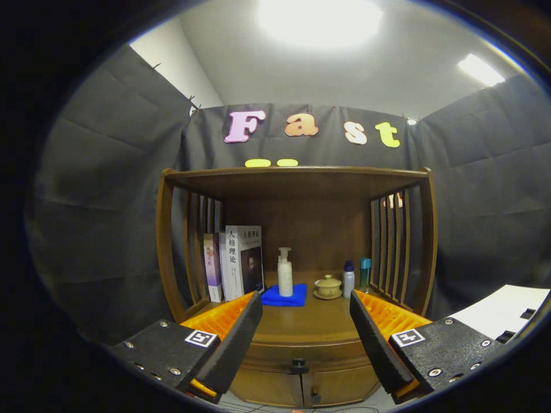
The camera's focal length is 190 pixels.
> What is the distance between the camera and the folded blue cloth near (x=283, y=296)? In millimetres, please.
496 mm
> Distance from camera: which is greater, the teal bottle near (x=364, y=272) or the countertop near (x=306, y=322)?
the teal bottle
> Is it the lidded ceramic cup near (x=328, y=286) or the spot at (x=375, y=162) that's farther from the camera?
the spot at (x=375, y=162)
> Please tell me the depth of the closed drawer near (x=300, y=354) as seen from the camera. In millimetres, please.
250 mm
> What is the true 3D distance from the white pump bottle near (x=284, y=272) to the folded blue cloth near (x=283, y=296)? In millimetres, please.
85 mm
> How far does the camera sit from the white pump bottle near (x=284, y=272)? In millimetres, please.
513 mm
